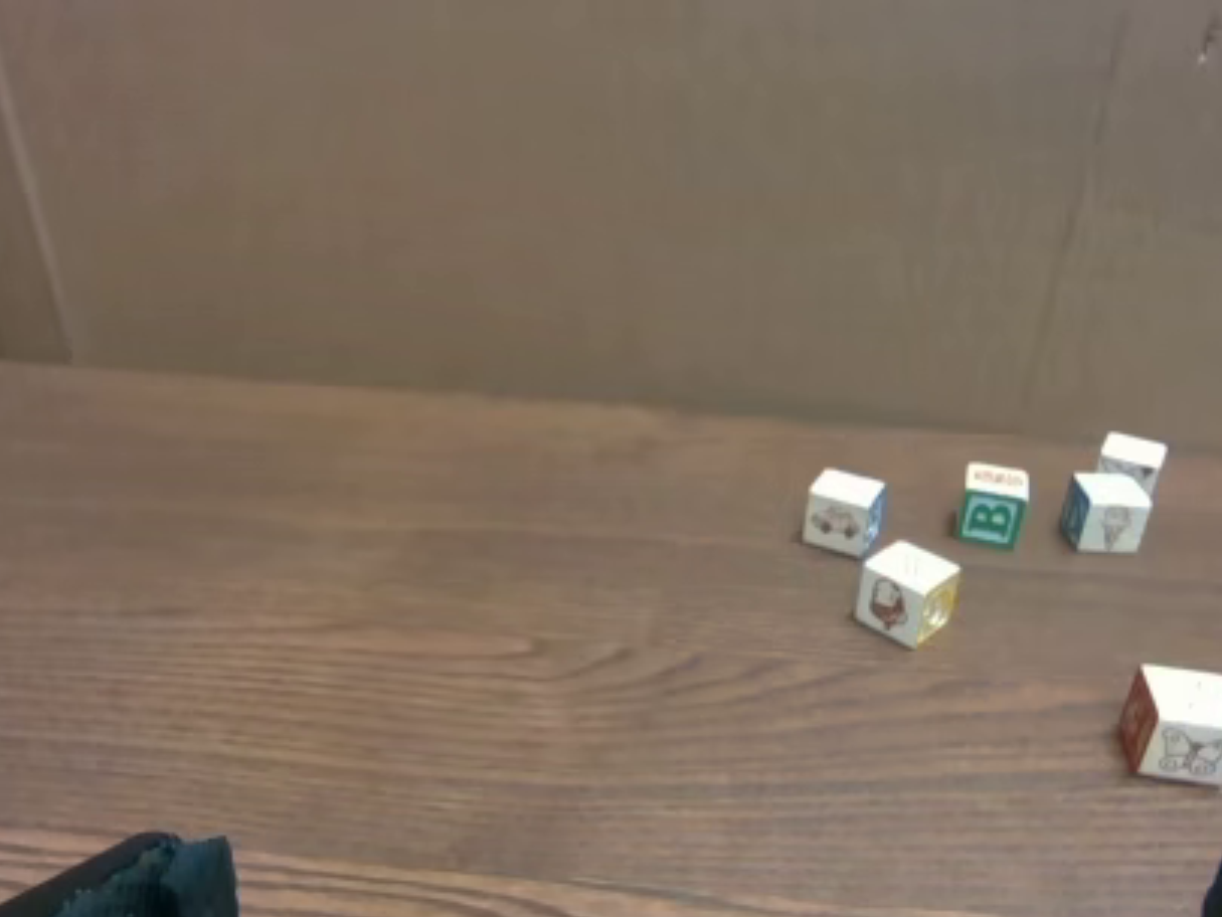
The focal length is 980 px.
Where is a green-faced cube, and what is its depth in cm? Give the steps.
Pixel: (994, 508)
Opposite edges: (988, 543), (1000, 468)
Size in pixels = sqrt((1000 - 988)**2 + (543 - 468)**2) = 76 px
Physical size ~ 3.7 cm
Distance = focal length * physical size / size in pixels = 980 * 3.7 / 76 = 47.7 cm
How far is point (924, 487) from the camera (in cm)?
53.6
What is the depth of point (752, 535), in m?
0.481
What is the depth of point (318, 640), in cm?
39.2
